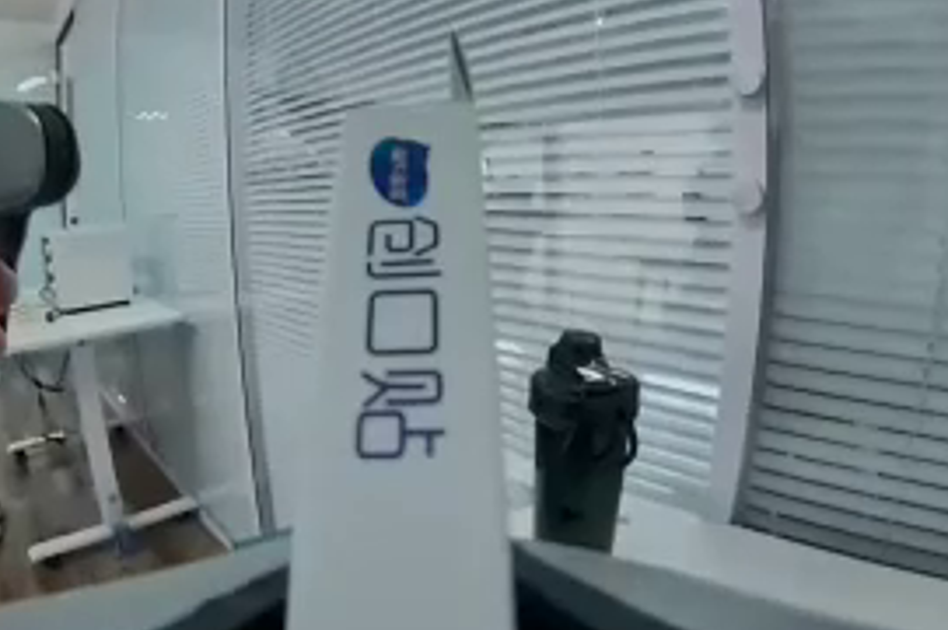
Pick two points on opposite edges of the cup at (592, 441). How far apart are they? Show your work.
Real size ≈ 8.2 cm
Edges: (533, 441), (638, 441)
Size in pixels = 638 - 533 = 105 px
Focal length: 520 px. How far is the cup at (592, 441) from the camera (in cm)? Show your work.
Depth = focal length * real size / size in pixels = 520 * 8.2 / 105 = 40.6 cm
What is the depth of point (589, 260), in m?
0.592
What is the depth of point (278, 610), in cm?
7.3
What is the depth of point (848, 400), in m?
0.392
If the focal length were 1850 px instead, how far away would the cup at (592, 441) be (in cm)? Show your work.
Depth = focal length * real size / size in pixels = 1850 * 8.2 / 105 = 144.5 cm
